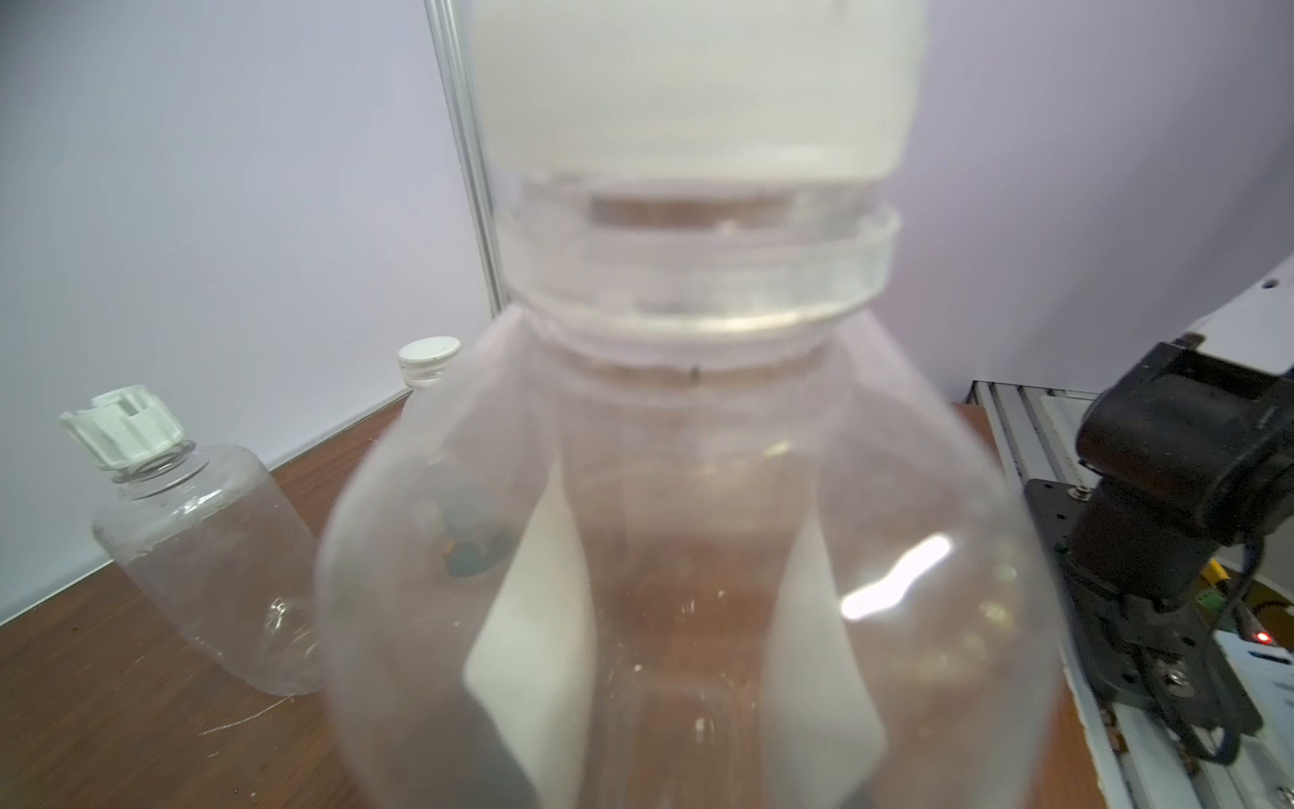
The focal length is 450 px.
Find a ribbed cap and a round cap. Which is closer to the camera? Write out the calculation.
Ribbed cap: at (122, 426), depth ≈ 20.7 cm
Round cap: at (429, 355), depth ≈ 27.8 cm
Depths: 20.7 < 27.8
Closer to the camera: ribbed cap
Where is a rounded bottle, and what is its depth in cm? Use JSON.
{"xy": [210, 554], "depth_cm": 23.0}
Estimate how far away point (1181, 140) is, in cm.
38.5
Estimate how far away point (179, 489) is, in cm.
21.9
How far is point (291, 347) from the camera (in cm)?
49.9
